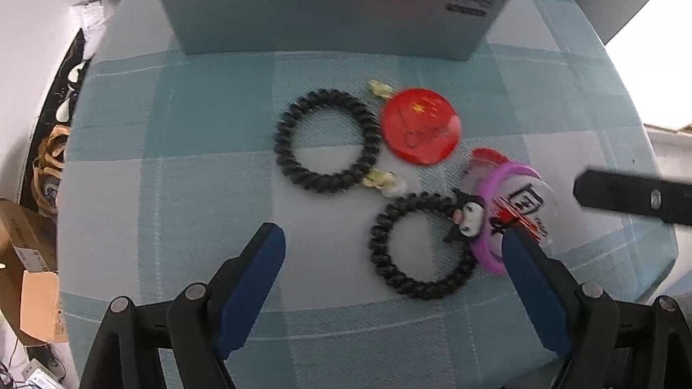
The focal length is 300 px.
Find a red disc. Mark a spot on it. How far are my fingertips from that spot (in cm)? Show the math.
Where the fingertips would meet: at (391, 228), depth ≈ 13.1 cm
Red disc: at (421, 126), depth ≈ 15.1 cm
Forward = object depth − fingertip depth = 15.1 − 13.1 = 2.0 cm
Right of the fingertips ≈ 1.5 cm
Down from the fingertips ≈ -4.6 cm
Distance = √(forward² + right² + down²) = √(2.0² + 1.5² + (-4.6)²) = 5.2 cm
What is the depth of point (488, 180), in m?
0.131
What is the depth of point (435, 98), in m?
0.159
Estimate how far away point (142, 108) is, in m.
0.125
